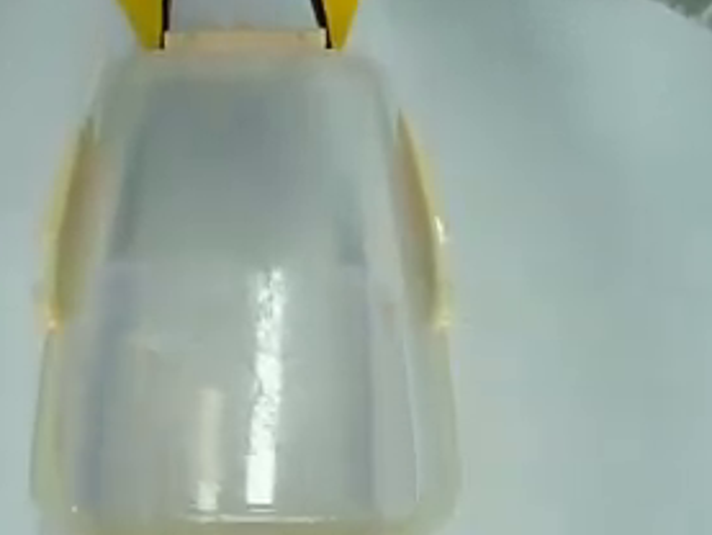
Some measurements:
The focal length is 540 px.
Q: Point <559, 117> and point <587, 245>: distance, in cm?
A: 10.0
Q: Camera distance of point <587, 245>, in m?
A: 0.289
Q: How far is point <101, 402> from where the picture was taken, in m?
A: 0.158
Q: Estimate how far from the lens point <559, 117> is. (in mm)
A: 339
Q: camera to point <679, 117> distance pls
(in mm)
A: 394
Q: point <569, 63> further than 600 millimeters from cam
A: no
